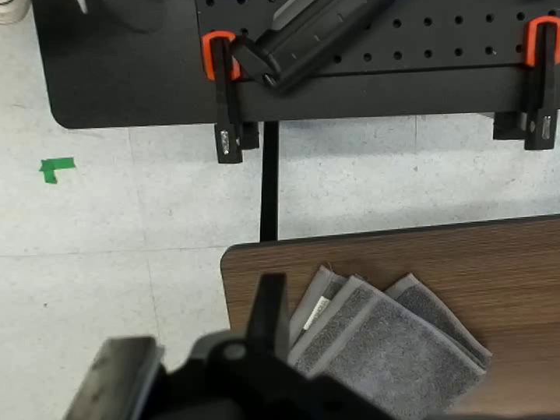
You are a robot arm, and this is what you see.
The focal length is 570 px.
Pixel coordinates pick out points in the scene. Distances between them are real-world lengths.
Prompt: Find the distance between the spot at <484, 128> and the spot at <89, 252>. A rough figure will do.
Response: Approximately 0.9 meters.

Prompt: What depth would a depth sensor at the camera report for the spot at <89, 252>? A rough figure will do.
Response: Approximately 1.4 meters.

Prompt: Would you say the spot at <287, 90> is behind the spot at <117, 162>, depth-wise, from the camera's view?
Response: No.

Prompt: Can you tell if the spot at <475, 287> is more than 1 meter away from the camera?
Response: No.

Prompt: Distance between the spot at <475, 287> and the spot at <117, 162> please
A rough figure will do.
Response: Approximately 1.0 meters.

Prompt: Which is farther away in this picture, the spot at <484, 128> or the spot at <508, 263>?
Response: The spot at <484, 128>.

